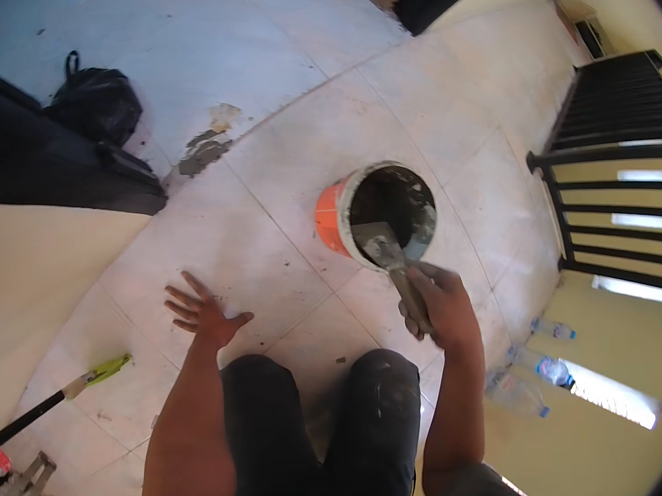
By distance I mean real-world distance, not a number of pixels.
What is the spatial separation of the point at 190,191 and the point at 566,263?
144.0cm

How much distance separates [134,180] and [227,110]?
26.9cm

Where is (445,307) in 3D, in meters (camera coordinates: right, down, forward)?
(0.141, 0.073, 0.312)

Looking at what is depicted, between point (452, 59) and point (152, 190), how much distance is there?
91.7cm

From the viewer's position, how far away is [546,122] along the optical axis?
2.829 feet

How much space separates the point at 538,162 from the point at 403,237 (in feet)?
2.399

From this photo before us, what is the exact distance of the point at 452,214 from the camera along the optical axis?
0.704 meters

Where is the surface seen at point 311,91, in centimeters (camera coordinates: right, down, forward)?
(-3.9, -35.2, 54.7)

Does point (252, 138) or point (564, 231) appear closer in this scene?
point (252, 138)

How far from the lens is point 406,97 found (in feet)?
2.067

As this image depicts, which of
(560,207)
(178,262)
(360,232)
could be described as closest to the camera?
(360,232)

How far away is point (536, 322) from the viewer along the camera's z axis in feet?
2.974

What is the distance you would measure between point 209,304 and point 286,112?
437 mm

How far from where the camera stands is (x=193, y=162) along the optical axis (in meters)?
0.482

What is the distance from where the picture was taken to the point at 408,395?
20.00 inches

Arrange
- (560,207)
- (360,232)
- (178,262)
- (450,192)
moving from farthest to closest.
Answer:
1. (560,207)
2. (450,192)
3. (178,262)
4. (360,232)

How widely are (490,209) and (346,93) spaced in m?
0.552

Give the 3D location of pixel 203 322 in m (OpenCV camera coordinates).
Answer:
(-0.246, 0.147, 0.483)

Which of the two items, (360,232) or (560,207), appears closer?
(360,232)

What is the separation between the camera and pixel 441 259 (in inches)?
27.14

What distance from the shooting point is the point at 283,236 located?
0.571 metres

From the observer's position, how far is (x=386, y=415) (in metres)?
0.469
